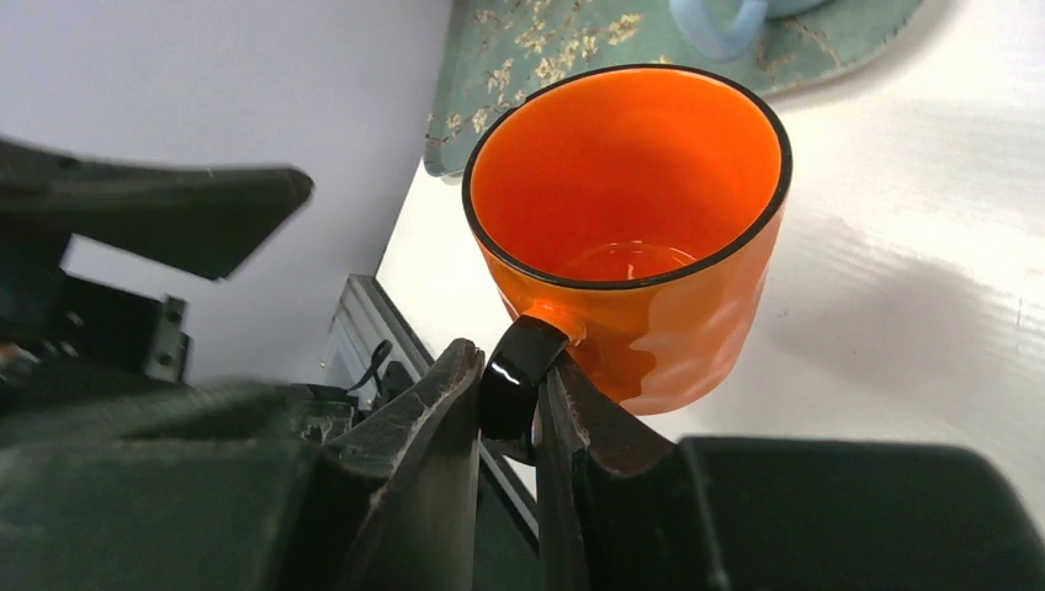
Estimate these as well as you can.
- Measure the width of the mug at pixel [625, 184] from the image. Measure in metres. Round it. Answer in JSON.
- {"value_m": 0.07}
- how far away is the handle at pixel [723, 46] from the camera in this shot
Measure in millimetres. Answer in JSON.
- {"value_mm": 266}
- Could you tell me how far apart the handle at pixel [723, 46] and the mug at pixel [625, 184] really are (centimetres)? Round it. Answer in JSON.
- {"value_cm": 13}
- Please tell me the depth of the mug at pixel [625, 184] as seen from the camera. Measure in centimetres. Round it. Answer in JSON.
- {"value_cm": 19}
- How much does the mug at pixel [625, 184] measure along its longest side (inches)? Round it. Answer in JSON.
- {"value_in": 4}
